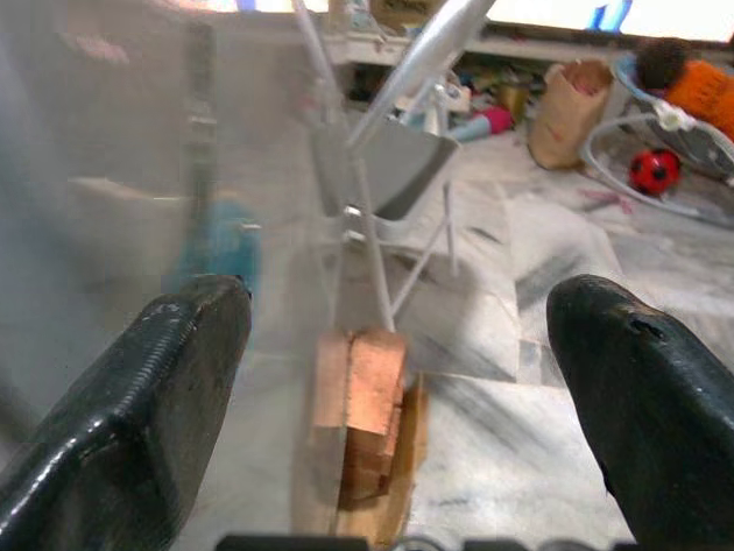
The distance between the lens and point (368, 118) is 636 mm.
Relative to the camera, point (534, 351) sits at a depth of 1082 mm.
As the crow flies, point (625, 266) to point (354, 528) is 1025 mm.
